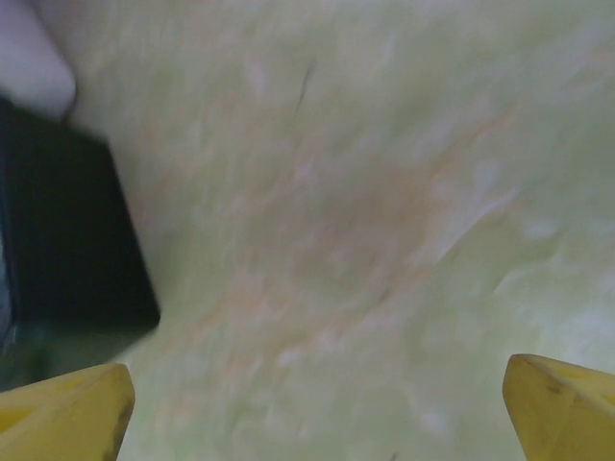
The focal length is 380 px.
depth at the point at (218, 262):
9 in.
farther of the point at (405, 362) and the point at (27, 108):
The point at (27, 108).
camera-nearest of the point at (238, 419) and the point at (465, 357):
The point at (465, 357).
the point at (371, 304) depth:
7 in.
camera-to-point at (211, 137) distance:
10 in.
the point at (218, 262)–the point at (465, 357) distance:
6 in.
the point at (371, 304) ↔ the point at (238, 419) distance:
4 in.
